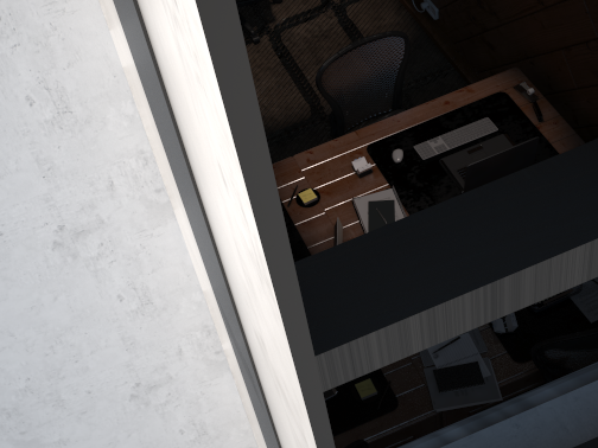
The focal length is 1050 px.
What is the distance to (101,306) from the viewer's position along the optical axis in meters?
1.34

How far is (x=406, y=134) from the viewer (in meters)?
5.77

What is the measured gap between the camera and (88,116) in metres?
1.11

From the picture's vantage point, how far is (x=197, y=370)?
1.51 meters

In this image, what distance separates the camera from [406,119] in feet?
19.2

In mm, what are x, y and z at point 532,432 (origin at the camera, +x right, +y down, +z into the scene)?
(420, 376, 1972)

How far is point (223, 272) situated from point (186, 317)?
2.26 ft

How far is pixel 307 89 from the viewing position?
719cm

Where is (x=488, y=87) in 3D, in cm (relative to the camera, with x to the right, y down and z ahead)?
(105, -76, 592)

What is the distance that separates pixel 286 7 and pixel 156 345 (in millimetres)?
6569

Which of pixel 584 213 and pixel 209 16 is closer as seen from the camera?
pixel 209 16

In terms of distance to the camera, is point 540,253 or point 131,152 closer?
point 540,253

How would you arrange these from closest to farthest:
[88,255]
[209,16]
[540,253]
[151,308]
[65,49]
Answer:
1. [209,16]
2. [540,253]
3. [65,49]
4. [88,255]
5. [151,308]

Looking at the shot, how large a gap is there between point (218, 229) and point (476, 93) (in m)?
5.42

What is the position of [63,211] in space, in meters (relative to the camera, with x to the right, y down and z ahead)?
(-0.27, -0.01, 1.19)

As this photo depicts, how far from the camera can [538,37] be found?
5843 millimetres

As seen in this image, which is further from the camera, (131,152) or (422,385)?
(422,385)

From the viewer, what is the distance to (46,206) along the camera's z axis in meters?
1.18

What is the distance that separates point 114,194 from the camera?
1206mm

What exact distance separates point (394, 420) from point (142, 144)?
372 centimetres

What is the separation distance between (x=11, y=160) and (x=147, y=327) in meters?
0.37

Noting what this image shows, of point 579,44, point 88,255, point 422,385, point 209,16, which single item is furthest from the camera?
point 579,44

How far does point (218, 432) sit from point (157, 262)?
1.43 feet
